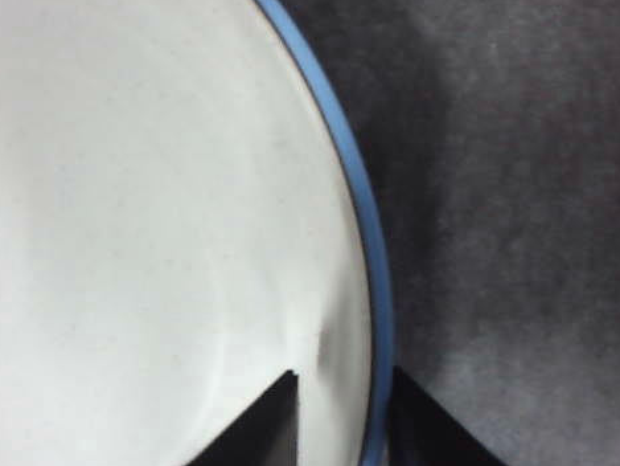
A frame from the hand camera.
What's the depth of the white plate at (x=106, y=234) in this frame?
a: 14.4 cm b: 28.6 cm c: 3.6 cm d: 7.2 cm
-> a: 14.4 cm
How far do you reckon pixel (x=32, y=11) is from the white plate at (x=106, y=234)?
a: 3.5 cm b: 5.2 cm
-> b: 5.2 cm
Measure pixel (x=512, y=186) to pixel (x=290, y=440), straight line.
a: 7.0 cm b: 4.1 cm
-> a: 7.0 cm
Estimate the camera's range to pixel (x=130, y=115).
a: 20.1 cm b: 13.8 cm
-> b: 13.8 cm
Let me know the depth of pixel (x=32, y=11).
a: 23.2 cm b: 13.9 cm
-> b: 13.9 cm
